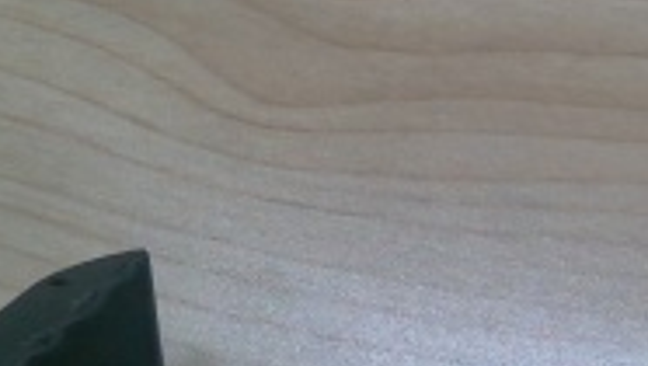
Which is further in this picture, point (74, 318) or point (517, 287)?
point (517, 287)

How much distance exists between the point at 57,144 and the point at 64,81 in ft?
0.041

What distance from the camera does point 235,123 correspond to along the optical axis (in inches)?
4.89

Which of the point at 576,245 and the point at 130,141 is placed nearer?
the point at 576,245

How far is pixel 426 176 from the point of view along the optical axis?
0.114 metres

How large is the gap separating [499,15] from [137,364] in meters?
0.083

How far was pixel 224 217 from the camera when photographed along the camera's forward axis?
116 mm

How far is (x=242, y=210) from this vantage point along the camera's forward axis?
0.116 metres

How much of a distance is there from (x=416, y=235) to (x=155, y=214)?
0.128 ft

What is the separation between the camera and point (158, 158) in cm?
12.3

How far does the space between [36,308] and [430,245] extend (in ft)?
0.177

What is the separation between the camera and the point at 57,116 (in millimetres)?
130

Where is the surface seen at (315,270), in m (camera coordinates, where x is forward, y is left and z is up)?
(0.109, 0.001, -0.013)

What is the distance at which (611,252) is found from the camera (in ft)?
0.340

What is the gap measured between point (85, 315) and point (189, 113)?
2.29 inches

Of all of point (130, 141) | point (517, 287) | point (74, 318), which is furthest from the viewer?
point (130, 141)

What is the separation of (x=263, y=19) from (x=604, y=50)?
5.8 centimetres

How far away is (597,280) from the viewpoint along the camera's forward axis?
102 millimetres

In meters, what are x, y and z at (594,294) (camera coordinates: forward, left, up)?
(0.101, -0.038, -0.016)

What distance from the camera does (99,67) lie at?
0.134m

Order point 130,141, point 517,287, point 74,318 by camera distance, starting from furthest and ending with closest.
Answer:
point 130,141 > point 517,287 > point 74,318

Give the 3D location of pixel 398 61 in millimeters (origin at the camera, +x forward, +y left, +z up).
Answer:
(127, -13, 20)
